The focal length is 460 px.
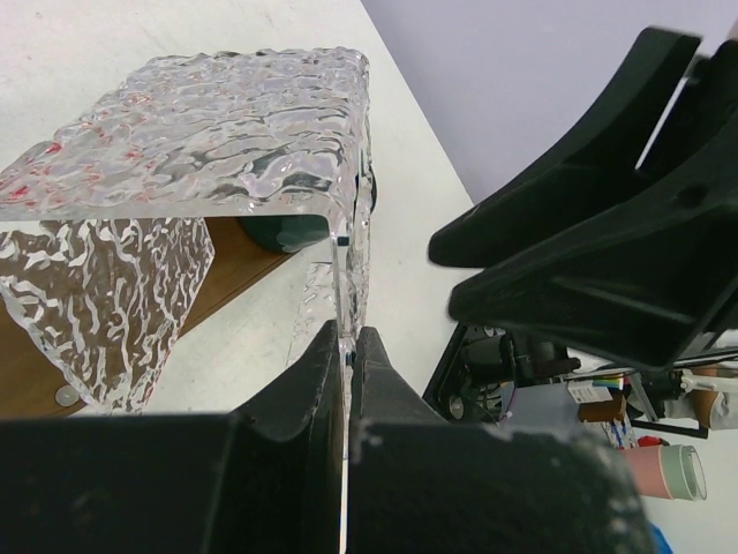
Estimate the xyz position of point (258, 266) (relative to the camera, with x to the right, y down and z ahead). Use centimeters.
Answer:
(-8.9, -1.3, 37.6)

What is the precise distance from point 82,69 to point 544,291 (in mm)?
367

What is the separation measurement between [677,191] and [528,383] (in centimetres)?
45.8

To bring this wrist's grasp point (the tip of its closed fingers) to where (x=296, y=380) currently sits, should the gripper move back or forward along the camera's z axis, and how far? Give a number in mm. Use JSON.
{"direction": "back", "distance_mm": 55}

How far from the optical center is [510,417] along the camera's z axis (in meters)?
0.668

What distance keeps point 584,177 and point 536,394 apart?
0.666 m

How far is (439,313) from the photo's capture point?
60.7 cm

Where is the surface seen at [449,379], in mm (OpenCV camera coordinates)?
(102, 119, 557)

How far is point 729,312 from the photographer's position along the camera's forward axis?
0.144 m

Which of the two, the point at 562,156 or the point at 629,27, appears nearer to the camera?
the point at 562,156

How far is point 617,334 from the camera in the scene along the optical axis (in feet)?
0.512

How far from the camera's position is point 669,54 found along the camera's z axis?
14.8 cm

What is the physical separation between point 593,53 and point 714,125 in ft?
1.896

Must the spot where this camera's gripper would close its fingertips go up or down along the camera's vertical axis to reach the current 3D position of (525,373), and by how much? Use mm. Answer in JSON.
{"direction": "down", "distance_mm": 90}

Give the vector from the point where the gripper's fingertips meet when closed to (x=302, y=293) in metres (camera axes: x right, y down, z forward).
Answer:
(-0.056, -0.006, 0.288)

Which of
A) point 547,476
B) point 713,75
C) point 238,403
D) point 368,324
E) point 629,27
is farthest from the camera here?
point 629,27

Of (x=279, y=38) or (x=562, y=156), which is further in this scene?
(x=279, y=38)

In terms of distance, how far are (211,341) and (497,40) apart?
1.934ft

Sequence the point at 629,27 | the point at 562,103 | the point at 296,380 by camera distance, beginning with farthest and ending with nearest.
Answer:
the point at 562,103
the point at 629,27
the point at 296,380

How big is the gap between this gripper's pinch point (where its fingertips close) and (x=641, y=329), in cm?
9.9

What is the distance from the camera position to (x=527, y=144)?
718 millimetres

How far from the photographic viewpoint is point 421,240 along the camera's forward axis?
621 millimetres

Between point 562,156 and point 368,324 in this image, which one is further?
point 368,324

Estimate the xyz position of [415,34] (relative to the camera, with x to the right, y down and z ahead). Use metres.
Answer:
(0.076, -0.385, 0.699)

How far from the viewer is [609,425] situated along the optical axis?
898mm

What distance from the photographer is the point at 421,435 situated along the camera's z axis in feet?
0.107

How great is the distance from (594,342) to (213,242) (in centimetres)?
28.0
